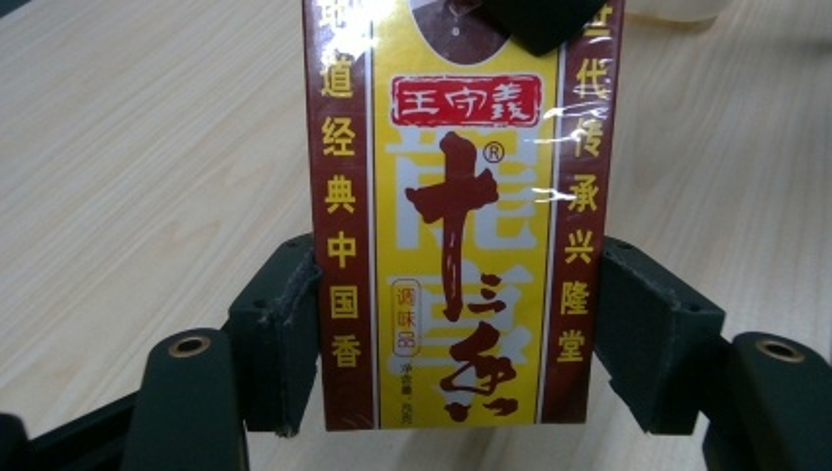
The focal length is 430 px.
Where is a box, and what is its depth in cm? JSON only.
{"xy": [460, 124], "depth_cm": 7.4}
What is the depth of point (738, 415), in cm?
6.0
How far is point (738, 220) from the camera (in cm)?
16.7
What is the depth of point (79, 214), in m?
0.221
